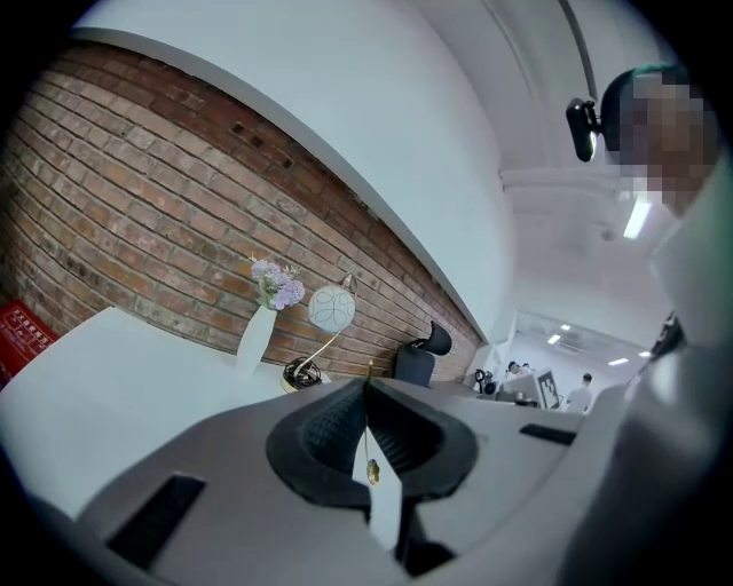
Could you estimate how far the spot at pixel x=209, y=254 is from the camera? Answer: I'd estimate 38.1 cm.
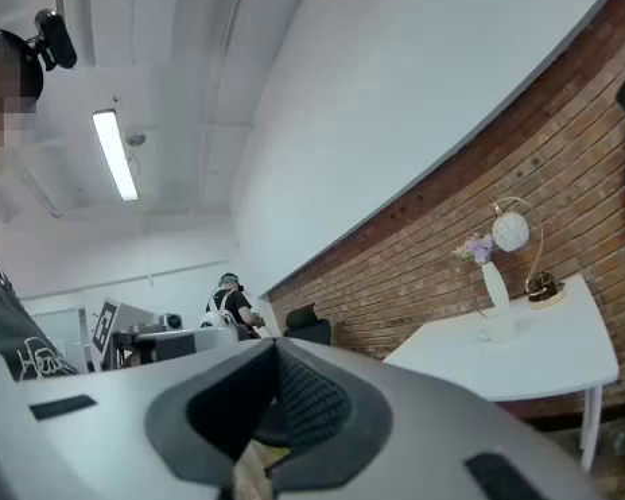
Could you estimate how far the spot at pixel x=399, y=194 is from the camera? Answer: I'd estimate 101.1 cm.
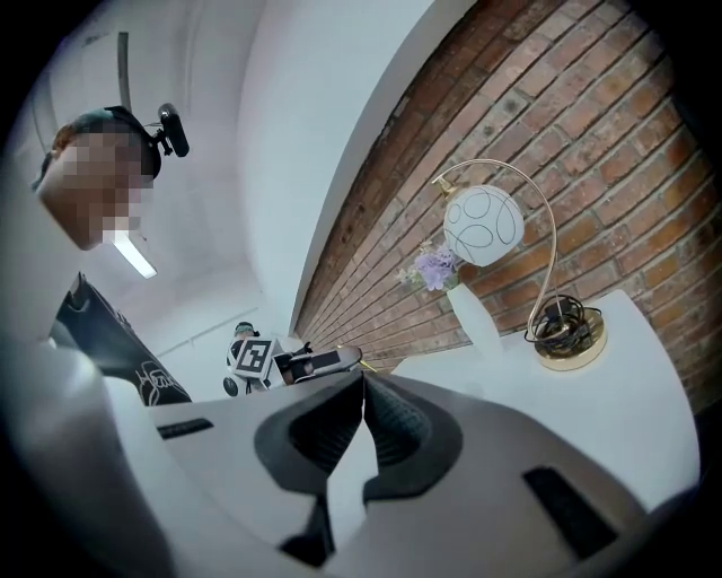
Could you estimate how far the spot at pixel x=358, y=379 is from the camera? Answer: I'd estimate 9.6 cm.
